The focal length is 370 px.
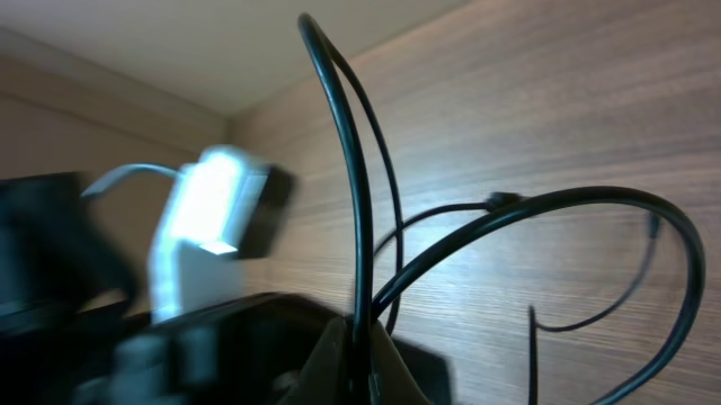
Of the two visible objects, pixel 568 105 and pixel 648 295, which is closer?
pixel 648 295

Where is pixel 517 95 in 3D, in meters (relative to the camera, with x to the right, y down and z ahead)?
(0.169, -0.112, 0.383)

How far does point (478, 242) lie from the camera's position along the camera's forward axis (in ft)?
1.247

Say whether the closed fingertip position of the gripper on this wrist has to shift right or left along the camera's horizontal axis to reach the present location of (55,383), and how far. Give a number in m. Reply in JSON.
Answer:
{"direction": "left", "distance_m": 0.111}

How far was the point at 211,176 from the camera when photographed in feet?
0.485

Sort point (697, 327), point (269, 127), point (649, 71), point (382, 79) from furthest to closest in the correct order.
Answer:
point (269, 127) → point (382, 79) → point (649, 71) → point (697, 327)

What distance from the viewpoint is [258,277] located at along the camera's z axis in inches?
25.54

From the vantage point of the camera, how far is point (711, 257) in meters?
0.258

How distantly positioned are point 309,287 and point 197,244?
16.53 inches

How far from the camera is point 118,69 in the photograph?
2.318 feet

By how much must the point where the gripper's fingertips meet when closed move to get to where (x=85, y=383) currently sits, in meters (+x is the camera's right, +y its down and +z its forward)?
(-0.100, 0.032, 0.038)

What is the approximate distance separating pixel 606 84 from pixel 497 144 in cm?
10.7

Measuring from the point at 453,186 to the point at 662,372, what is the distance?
0.236 meters

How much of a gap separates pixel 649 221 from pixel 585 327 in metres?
0.100

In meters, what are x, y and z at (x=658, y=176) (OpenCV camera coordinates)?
(0.240, -0.020, 0.287)

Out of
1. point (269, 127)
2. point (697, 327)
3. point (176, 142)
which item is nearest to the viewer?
point (697, 327)

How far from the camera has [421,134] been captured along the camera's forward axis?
46.1cm

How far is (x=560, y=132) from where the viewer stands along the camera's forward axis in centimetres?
34.6

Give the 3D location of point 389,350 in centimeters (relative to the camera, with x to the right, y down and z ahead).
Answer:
(0.6, 3.0, 7.4)

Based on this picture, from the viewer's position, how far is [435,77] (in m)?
0.464

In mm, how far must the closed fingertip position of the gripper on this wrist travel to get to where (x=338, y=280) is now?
423

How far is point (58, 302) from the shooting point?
5.68 inches

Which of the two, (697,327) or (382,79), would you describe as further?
(382,79)

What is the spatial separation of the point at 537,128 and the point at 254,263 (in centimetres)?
51.4

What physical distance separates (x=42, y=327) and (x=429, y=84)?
1.443 ft

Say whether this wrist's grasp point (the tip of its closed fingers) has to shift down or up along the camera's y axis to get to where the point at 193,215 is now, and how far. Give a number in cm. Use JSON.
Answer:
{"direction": "up", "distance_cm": 2.9}
